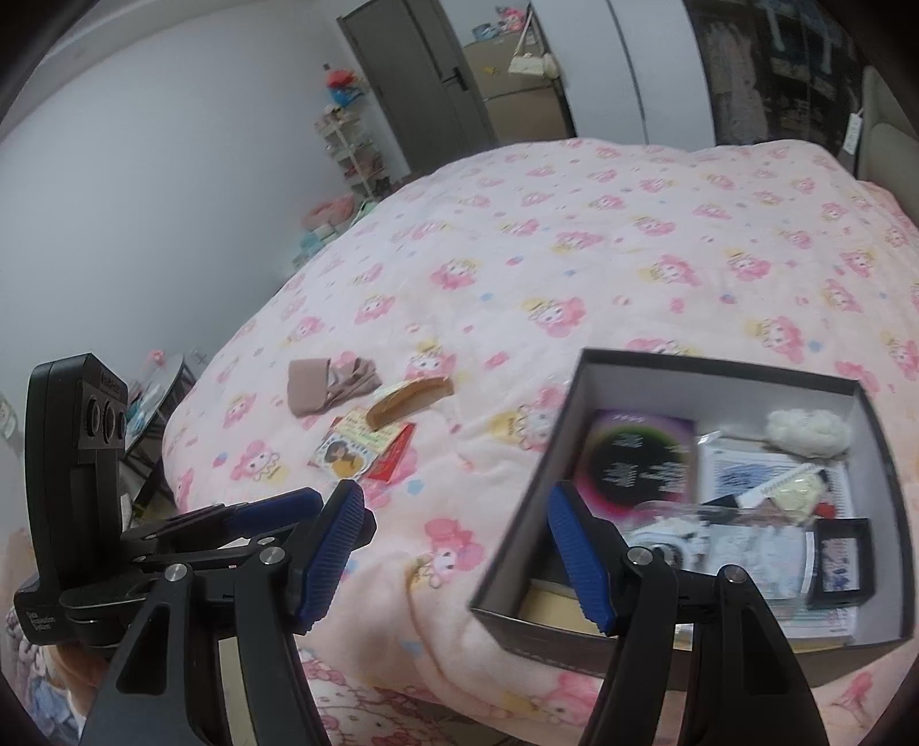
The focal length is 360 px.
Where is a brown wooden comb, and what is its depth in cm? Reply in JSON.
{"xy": [410, 402], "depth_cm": 46.0}
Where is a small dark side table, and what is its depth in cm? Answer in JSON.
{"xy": [154, 414], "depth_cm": 102.9}
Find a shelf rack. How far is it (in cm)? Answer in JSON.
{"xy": [355, 150], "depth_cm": 199.2}
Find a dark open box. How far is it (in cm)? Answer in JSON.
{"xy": [718, 368], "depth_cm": 24.0}
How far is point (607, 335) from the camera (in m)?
0.43
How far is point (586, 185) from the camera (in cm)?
73.6
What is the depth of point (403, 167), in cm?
248.4
